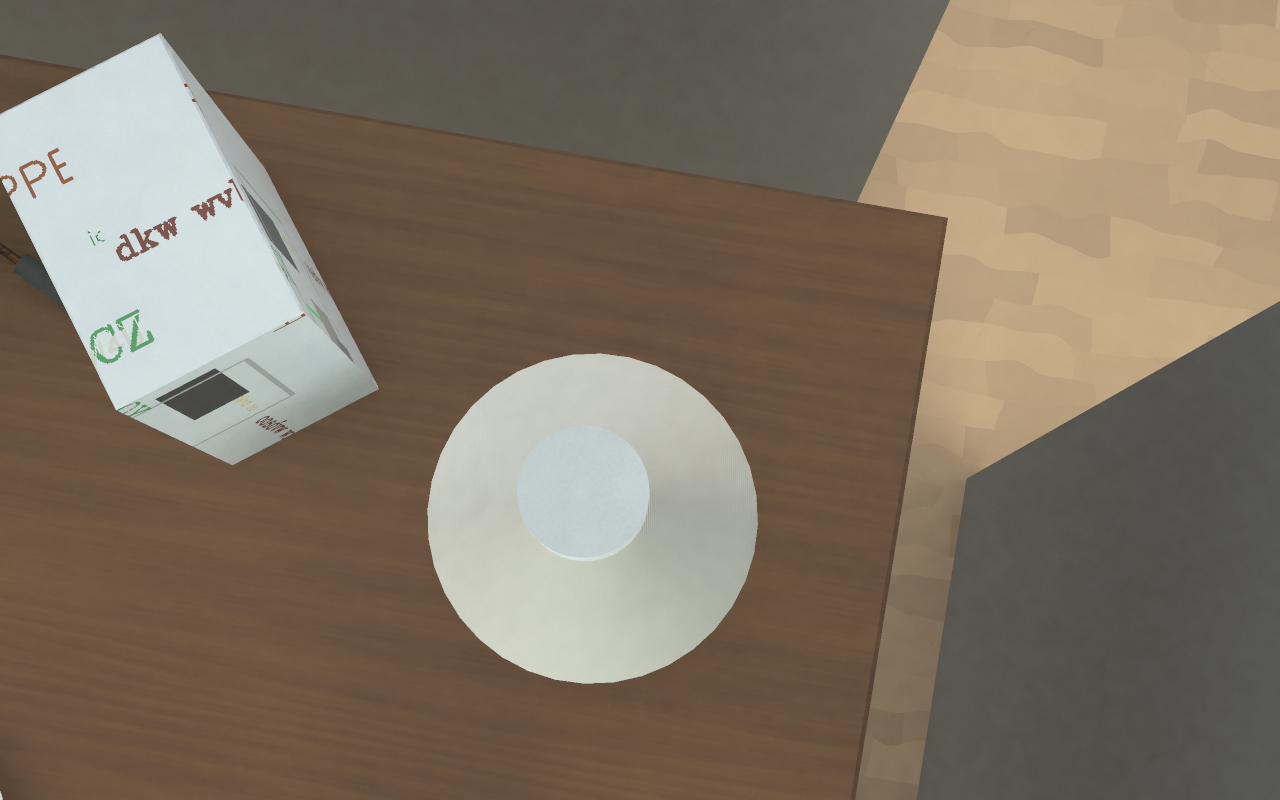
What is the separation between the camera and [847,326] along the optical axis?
759 millimetres

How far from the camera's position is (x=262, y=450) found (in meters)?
0.75

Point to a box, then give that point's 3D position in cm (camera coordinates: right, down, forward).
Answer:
[177,257], at (-14.1, -4.3, 59.2)

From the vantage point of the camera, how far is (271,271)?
59.1cm

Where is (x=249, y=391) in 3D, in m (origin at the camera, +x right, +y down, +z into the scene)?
(-0.131, -0.003, 0.651)

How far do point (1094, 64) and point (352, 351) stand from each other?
3.822 feet

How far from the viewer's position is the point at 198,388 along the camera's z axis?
0.61 metres

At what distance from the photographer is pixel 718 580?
50.2cm

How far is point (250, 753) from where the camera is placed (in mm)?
738

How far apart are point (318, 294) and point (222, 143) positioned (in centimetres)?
8.9

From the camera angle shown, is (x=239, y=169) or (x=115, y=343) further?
(x=239, y=169)

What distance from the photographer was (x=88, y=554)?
748 mm

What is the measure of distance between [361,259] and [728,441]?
29.0 centimetres

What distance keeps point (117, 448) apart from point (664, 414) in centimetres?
33.2

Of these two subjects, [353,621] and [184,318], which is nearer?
[184,318]

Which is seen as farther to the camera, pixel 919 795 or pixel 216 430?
pixel 919 795

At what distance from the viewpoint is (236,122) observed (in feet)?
2.53

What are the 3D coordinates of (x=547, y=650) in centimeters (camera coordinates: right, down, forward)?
(-2.4, 6.4, 49.9)
